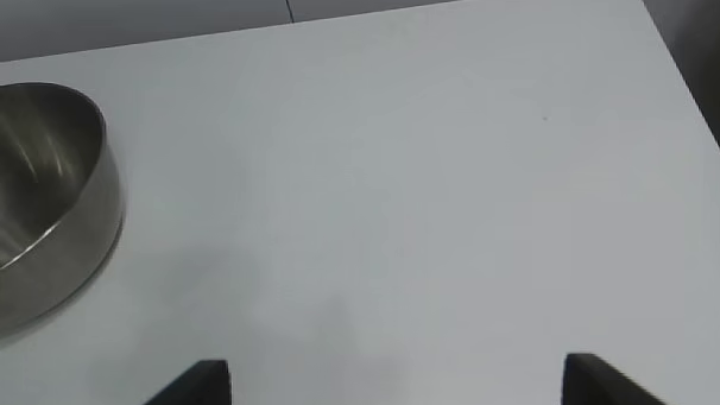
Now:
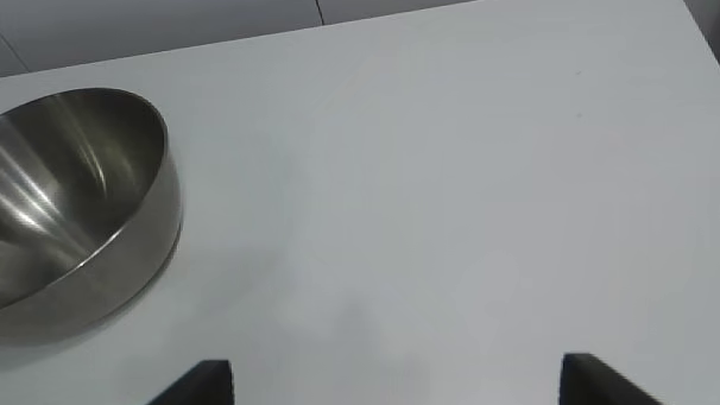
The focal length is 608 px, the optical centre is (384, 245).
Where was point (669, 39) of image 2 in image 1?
[628, 45]
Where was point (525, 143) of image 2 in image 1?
[487, 144]
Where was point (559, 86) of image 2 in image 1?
[521, 89]
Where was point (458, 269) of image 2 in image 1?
[418, 268]
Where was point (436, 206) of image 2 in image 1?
[398, 206]
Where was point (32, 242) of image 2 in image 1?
out of view
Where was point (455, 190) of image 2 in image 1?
[417, 190]
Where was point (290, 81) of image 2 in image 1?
[254, 78]
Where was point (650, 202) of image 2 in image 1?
[606, 205]
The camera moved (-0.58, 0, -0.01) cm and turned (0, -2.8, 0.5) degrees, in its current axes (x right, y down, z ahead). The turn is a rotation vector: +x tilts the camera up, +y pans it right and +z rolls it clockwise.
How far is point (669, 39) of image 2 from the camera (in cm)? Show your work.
Match in image 1: (628, 45)
Lens distortion: small
With the camera's turn undone = (628, 45) rotated by (0, 2.8, -0.5) degrees = (661, 38)
Disparity in x = 661 - 669 = -8 px, too small to triangulate
Depth ≈ 51.6 cm
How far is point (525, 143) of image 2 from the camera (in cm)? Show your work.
Match in image 1: (487, 144)
Lens distortion: small
With the camera's turn undone = (487, 144) rotated by (0, 2.8, -0.5) degrees = (517, 142)
Disparity in x = 517 - 525 = -8 px, too small to triangulate
Depth ≈ 46.3 cm
